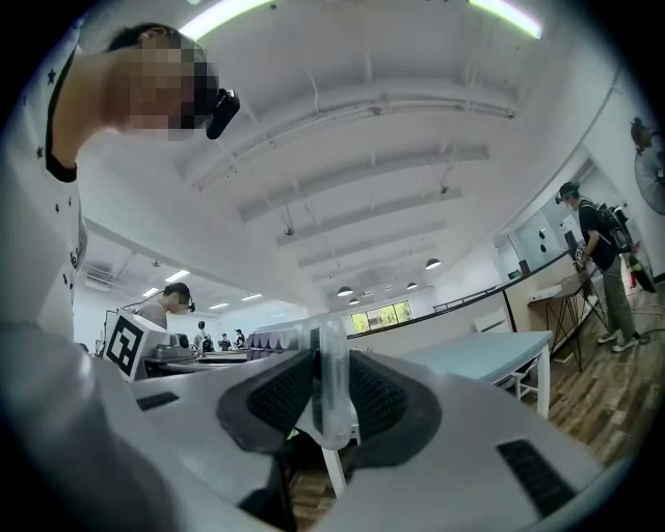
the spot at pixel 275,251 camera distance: 3.994 m
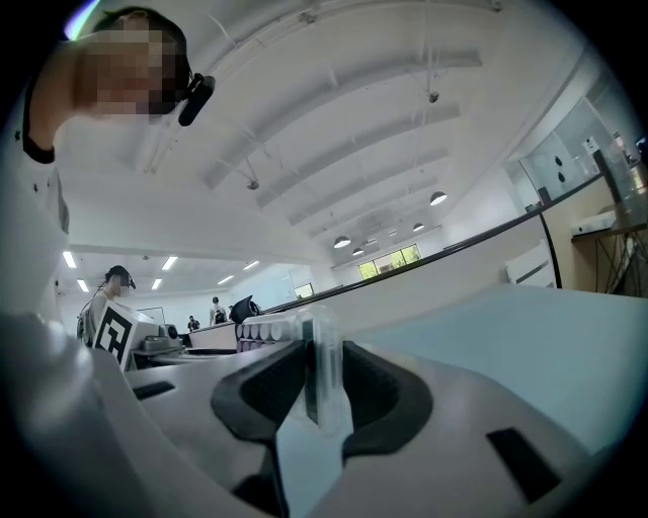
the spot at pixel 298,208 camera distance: 4.261 m
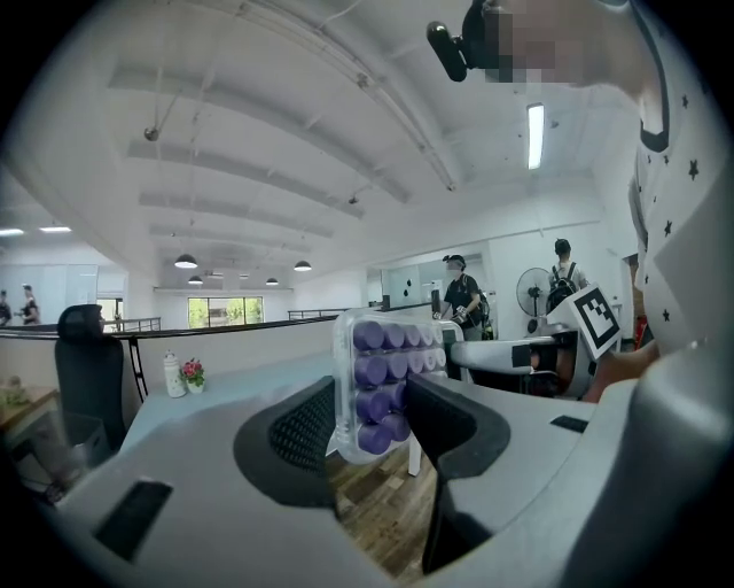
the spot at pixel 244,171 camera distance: 2.380 m
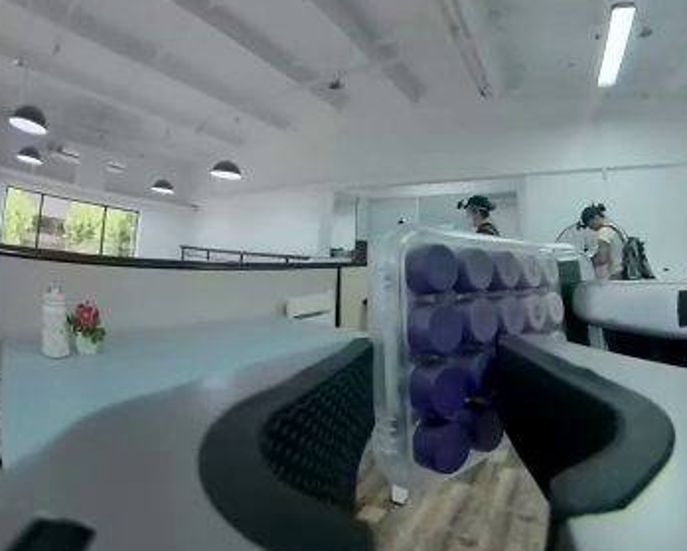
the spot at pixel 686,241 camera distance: 2.050 m
